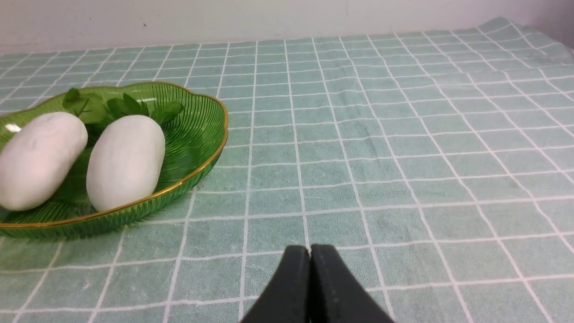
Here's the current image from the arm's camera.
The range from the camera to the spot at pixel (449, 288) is 11 inches.
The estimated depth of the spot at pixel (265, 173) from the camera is 16 inches.
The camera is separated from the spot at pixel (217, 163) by 17 inches.
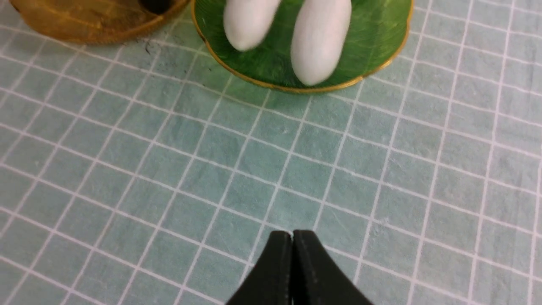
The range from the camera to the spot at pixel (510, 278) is 13 inches.
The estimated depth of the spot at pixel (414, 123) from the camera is 16 inches.
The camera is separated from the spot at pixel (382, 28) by 18 inches.
